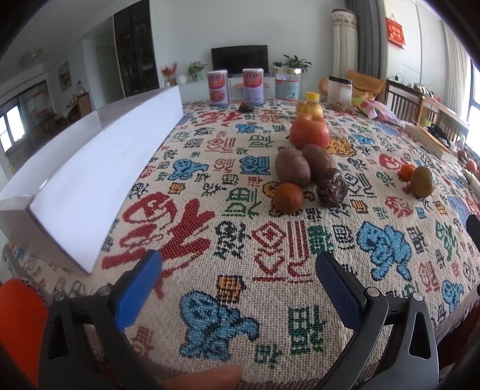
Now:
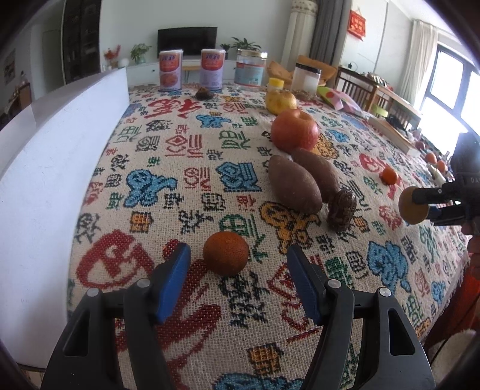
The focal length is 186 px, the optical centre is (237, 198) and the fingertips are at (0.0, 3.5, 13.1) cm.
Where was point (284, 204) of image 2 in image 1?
[284, 183]
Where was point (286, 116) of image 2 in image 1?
[299, 119]
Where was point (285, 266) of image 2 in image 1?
[270, 223]
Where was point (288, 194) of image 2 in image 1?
[282, 172]
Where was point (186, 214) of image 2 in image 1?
[208, 185]
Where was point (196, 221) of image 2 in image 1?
[214, 189]
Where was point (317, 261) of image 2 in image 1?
[301, 226]
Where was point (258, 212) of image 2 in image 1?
[261, 187]
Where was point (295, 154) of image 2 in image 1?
[303, 149]
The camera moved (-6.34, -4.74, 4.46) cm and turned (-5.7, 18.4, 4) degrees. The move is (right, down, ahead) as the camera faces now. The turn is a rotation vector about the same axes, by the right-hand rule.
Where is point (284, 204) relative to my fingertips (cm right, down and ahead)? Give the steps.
In image 1: (284, 183)
Lens distortion: small
With the camera's turn undone = (284, 183) rotated by (5.7, -18.4, -4) degrees = (222, 164)
Shift in x = 222 - 284 = -62 px
Pixels from centre = 222 - 237 = -15 px
Depth = (focal length * move right - pixels from centre * move ahead) / shift = (186 * (-6.34) - (-15) * 4.46) / (-62) = (-1179.24 - (-66.9)) / (-62) = -1112.34 / (-62) = 17.9 cm
Right of the camera = (x - centre x) * depth / focal length = (284 - 237) * 17.9 / 186 = 4.5 cm
Down from the camera = (y - centre y) * depth / focal length = (204 - 198) * 17.9 / 186 = 0.6 cm
Offset = (right, down, depth) - fingertips = (4.5, 0.6, 17.9) - (0.0, 3.5, 13.1) = (4.5, -2.9, 4.8) cm
Between the fingers? no
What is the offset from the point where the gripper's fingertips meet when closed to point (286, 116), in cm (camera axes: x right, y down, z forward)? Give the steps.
In image 1: (299, 119)
Lens distortion: large, but it has little effect on this depth
With the camera's turn undone = (299, 119) rotated by (5.7, -18.4, -4) degrees = (232, 98)
Shift in x = 232 - 286 = -54 px
Pixels from centre = 232 - 237 = -5 px
Depth = (focal length * move right - pixels from centre * move ahead) / shift = (186 * (-6.34) - (-5) * 4.46) / (-54) = (-1179.24 - (-22.3)) / (-54) = -1156.94 / (-54) = 21.4 cm
Right of the camera: about 6.2 cm
Down from the camera: about -10.5 cm
Offset = (right, down, depth) - fingertips = (6.2, -10.5, 21.4) - (0.0, 3.5, 13.1) = (6.2, -14.0, 8.3) cm
Between the fingers? no
